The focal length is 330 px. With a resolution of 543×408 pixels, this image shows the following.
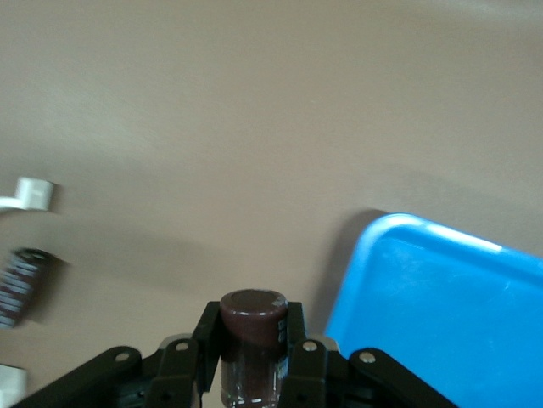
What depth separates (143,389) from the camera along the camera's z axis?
0.106 m

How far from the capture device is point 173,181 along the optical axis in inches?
11.60

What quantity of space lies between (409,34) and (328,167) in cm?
14.1

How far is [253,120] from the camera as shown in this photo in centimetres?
29.5

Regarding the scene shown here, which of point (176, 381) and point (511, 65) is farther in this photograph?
point (511, 65)

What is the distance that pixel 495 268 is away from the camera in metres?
0.296

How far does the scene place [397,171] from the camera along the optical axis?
30.2 centimetres

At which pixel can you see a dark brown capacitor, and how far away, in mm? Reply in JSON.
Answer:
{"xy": [252, 344], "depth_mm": 133}

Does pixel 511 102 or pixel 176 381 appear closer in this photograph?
pixel 176 381

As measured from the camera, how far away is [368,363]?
0.106 m

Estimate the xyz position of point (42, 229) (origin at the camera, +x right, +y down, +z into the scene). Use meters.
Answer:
(-0.207, 0.020, 0.292)

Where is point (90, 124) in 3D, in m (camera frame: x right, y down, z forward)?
(-0.163, -0.074, 0.290)

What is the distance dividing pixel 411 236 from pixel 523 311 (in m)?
0.139

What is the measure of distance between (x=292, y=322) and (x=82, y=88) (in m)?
0.278

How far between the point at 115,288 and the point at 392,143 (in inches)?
11.20

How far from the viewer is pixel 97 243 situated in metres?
0.294

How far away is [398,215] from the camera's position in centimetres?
27.2
